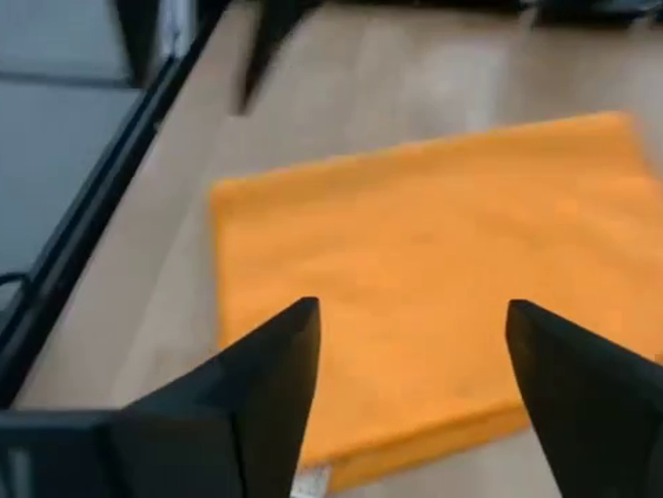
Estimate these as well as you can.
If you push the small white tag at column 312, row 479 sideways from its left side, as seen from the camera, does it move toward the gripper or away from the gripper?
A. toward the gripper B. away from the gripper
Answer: A
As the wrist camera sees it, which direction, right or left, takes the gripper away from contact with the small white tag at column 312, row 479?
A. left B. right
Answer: B
